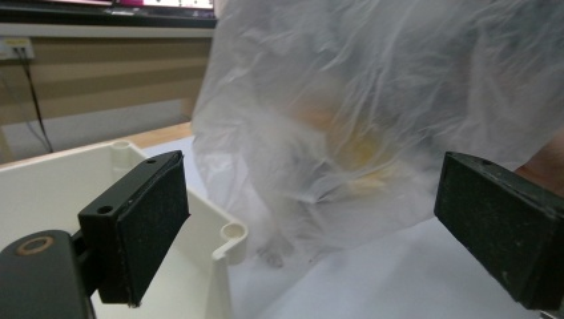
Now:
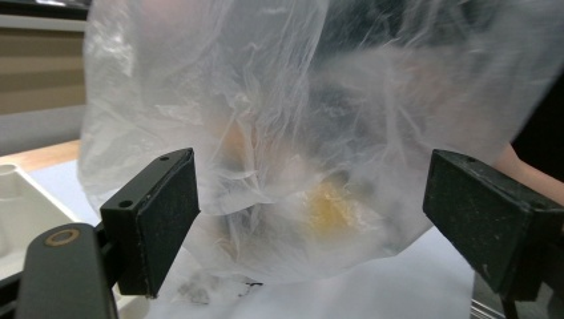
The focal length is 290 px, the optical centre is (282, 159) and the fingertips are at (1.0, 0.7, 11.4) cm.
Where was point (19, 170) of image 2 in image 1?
[132, 146]
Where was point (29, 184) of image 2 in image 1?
[140, 157]
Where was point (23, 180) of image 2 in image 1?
[135, 153]
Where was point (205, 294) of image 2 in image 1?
[279, 257]
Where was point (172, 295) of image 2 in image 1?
[253, 254]
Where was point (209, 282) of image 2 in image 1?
[282, 248]
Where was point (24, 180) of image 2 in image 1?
[136, 153]
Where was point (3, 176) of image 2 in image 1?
[120, 149]
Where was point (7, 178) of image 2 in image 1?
[123, 152]
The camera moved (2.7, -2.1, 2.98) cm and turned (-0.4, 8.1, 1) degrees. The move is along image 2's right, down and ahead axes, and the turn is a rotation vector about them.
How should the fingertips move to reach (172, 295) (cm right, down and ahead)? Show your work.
In image 1: (253, 254)
Lens distortion: small
With the camera's turn undone = (253, 254) rotated by (0.4, -8.1, -1) degrees = (213, 255)
Parallax in x = 213 - 172 = 41 px
Pixels from centre = 213 - 282 = -69 px
Depth = (focal length * move right - pixels from centre * move ahead) / parallax = (290 * 2.7 - (-69) * 2.98) / 41 = (783 - (-205.62)) / 41 = 988.62 / 41 = 24.1 cm
Right of the camera = (x - centre x) * depth / focal length = (172 - 282) * 24.1 / 290 = -9.1 cm
Down from the camera = (y - centre y) * depth / focal length = (295 - 159) * 24.1 / 290 = 11.3 cm
Offset = (right, down, depth) - fingertips = (-9.1, 11.3, 24.1) - (1.0, 0.7, 11.4) = (-10.1, 10.6, 12.7) cm
Would the fingertips close on that exact spot? no
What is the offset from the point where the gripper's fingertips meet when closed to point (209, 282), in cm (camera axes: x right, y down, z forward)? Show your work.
In image 1: (282, 248)
Lens distortion: small
With the camera's turn undone = (282, 248) rotated by (0.4, -8.1, -1) degrees = (242, 247)
Parallax in y = 247 - 282 = -35 px
Pixels from centre = 247 - 159 = 88 px
Depth = (focal length * move down - pixels from centre * move ahead) / parallax = (290 * (-2.1) - 88 * 2.98) / (-35) = (-609 - 262.24) / (-35) = -871.24 / (-35) = 24.9 cm
Right of the camera = (x - centre x) * depth / focal length = (209 - 282) * 24.9 / 290 = -6.3 cm
Down from the camera = (y - centre y) * depth / focal length = (282 - 159) * 24.9 / 290 = 10.6 cm
Offset = (right, down, depth) - fingertips = (-6.3, 10.6, 24.9) - (1.0, 0.7, 11.4) = (-7.3, 9.9, 13.5) cm
Would the fingertips close on that exact spot? no
